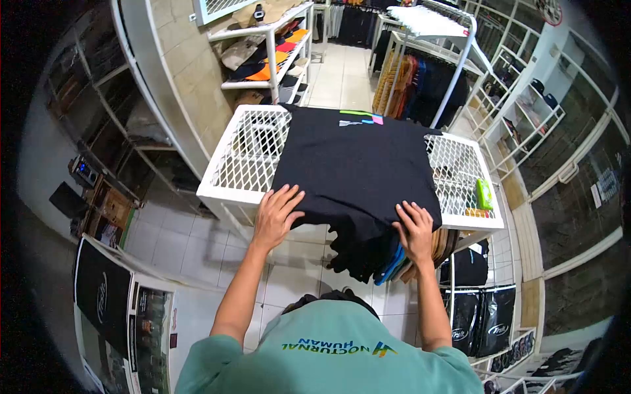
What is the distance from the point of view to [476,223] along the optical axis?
50.0 cm

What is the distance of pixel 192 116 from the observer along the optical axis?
0.638m

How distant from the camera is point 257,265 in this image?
1.392 ft

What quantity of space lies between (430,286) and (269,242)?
0.403m

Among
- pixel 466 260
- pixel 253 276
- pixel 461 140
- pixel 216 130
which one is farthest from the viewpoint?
pixel 466 260

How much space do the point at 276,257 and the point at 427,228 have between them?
1196 millimetres

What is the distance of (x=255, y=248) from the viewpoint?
17.51 inches

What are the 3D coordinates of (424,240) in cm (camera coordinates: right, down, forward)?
(24.2, 11.2, 45.3)

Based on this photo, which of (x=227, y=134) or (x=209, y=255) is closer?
(x=227, y=134)

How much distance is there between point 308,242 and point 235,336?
1.168m

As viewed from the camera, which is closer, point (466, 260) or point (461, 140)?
point (461, 140)

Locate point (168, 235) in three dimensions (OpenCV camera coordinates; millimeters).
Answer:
(-1340, 333, 1298)

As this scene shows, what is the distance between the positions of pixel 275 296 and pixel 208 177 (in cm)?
109.0

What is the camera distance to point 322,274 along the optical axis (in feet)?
4.592

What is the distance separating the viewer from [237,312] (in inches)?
13.35

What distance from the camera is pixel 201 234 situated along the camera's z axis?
1.414 meters

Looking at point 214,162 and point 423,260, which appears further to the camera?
point 214,162

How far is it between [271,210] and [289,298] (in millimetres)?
1091

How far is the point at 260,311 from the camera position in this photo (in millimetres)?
1223

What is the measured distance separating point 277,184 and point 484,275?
50.00 inches

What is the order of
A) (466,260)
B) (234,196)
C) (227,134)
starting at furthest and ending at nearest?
(466,260)
(227,134)
(234,196)

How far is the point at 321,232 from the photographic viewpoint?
60.06 inches

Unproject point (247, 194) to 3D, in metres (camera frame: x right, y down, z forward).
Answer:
(-0.205, -0.004, 0.496)
